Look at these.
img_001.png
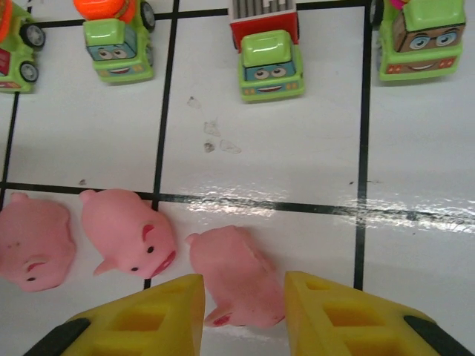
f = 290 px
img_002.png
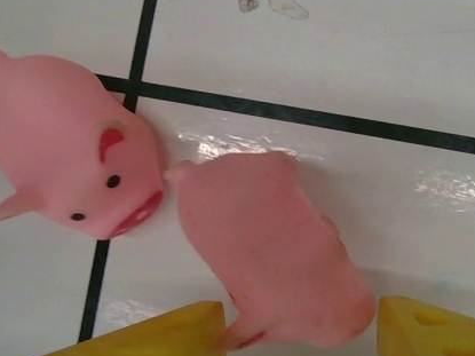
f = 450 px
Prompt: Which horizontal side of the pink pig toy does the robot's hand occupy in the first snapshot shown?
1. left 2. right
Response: 2.

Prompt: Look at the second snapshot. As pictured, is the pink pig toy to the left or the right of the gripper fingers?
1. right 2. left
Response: 2.

